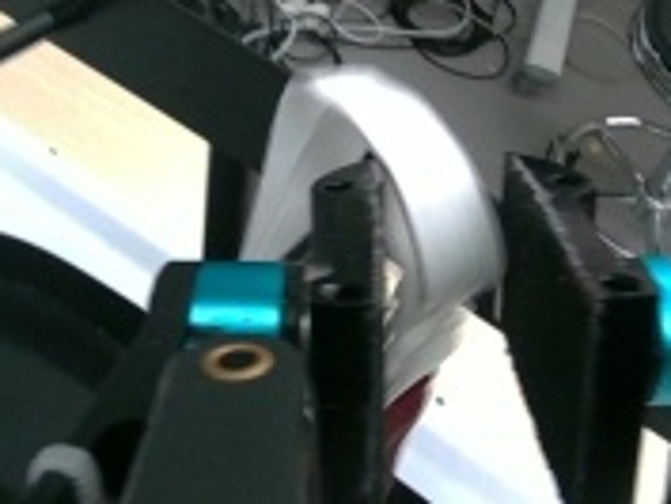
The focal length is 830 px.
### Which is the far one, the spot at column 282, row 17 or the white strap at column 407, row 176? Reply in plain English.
Probably the spot at column 282, row 17.

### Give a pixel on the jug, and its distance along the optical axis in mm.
This photo doesn't show any jug.

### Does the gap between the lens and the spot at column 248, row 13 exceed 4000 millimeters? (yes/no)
no

